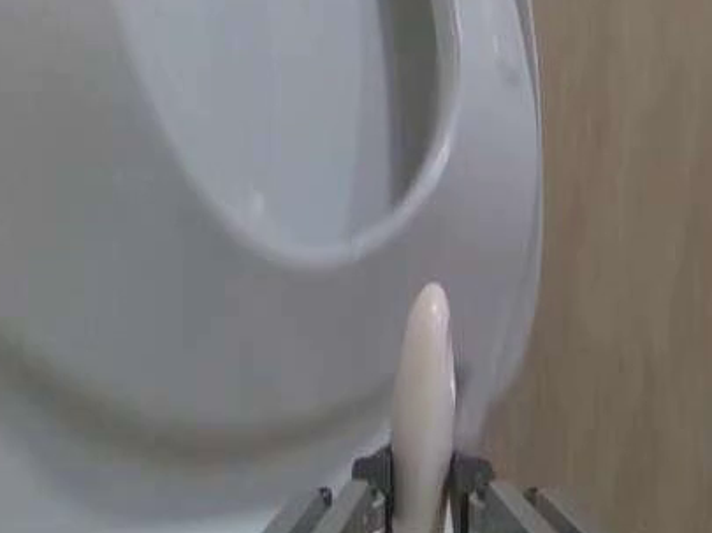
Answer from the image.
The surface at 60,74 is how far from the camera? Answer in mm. 179 mm
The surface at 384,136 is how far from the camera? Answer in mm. 352 mm
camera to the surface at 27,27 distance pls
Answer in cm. 17.0 cm
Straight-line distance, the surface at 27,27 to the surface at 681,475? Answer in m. 0.594 m
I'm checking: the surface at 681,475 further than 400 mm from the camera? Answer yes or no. yes
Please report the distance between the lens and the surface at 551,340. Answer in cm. 66.4 cm
